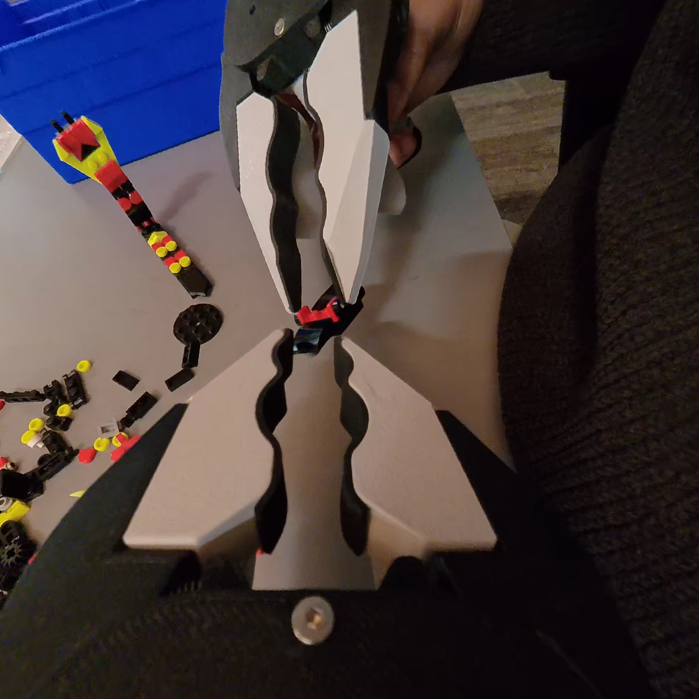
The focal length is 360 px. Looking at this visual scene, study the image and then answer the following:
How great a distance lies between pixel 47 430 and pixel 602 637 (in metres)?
0.260

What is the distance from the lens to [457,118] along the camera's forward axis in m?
0.320

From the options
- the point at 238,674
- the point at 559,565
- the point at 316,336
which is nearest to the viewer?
the point at 238,674

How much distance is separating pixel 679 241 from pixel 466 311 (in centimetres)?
9.5

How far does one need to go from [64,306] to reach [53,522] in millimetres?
160

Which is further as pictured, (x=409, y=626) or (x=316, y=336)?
(x=316, y=336)

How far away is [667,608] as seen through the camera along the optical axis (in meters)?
0.104

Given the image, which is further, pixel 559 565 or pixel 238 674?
pixel 559 565

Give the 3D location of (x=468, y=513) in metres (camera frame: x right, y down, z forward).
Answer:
(0.022, 0.032, 0.069)

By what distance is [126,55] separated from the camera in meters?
0.291

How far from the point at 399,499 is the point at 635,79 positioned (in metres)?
0.198

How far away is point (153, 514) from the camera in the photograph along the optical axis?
0.207ft

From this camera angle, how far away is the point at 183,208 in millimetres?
302

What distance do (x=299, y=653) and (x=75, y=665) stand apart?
1.12 inches

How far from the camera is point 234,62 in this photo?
0.564ft

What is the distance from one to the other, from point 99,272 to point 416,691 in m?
0.323

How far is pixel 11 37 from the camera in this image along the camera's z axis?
35.4 cm

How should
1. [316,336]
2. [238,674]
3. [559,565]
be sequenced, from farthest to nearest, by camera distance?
[316,336], [559,565], [238,674]

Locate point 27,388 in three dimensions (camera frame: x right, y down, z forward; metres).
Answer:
(-0.210, 0.026, 0.216)

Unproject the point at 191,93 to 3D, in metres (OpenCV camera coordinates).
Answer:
(-0.145, -0.228, 0.331)

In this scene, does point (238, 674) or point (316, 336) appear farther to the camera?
point (316, 336)

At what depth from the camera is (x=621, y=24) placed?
0.229 meters

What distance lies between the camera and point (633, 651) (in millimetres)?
105
